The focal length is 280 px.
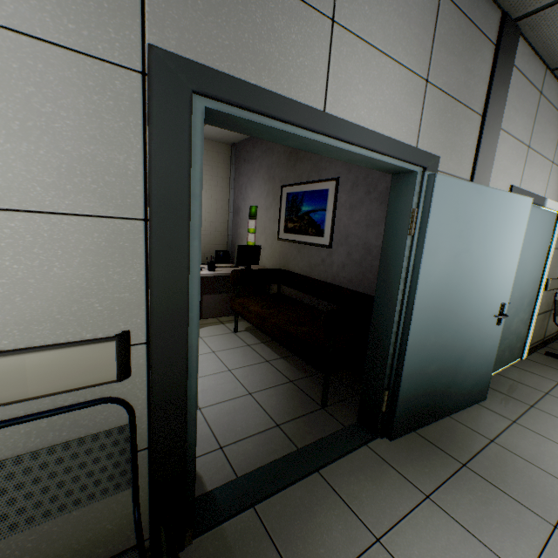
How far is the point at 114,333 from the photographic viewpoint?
1061 mm

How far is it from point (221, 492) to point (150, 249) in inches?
60.9

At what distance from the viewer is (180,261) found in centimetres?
112

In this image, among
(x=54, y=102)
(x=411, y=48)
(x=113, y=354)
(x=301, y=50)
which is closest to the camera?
(x=54, y=102)

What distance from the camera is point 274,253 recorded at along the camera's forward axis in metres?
4.87

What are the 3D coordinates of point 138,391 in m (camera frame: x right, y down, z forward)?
(-0.58, 0.47, 1.15)

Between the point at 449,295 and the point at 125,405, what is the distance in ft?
7.40

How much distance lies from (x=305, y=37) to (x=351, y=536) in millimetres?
2520

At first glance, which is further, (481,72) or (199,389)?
(199,389)

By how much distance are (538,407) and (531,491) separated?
4.55 ft

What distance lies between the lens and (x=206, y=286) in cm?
423

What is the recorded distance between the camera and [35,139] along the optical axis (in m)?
0.84

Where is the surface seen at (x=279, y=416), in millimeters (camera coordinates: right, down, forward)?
(4, 1205, 2447)

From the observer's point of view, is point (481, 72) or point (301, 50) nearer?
point (301, 50)

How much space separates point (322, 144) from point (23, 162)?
1.21m

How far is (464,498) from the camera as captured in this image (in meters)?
1.80

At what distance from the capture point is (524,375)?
11.7 feet

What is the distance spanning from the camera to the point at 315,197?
12.8 feet

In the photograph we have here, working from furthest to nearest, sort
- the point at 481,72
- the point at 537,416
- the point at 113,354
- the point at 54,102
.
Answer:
the point at 537,416 → the point at 481,72 → the point at 113,354 → the point at 54,102

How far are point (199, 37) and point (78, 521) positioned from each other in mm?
1934

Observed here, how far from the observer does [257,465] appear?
193cm

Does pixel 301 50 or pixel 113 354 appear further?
pixel 301 50

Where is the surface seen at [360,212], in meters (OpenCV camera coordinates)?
(0.96, -0.78, 3.27)
